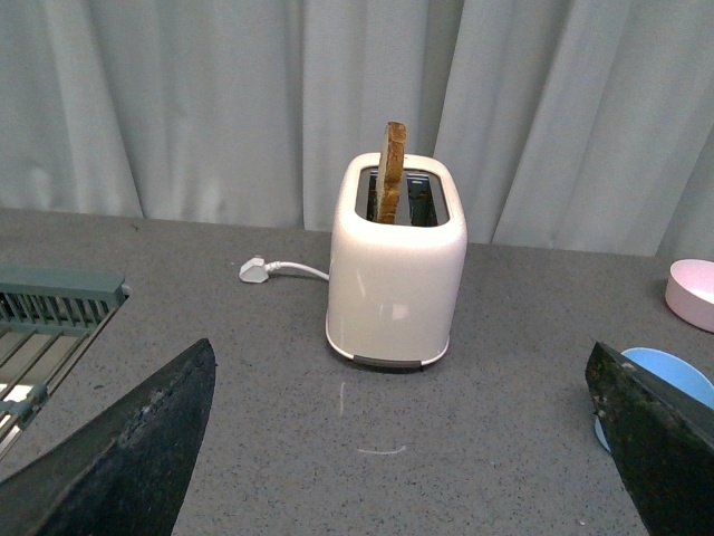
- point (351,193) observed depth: 46 cm
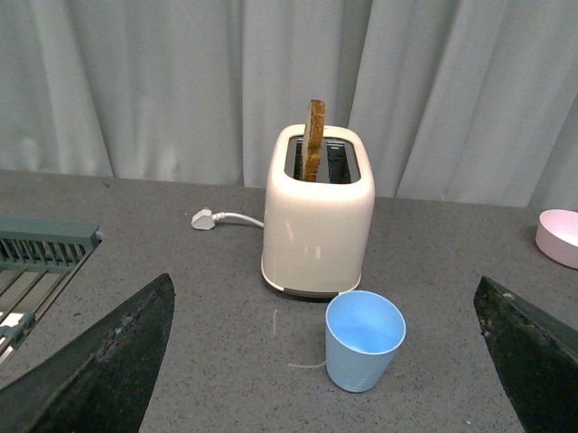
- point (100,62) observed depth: 63 cm
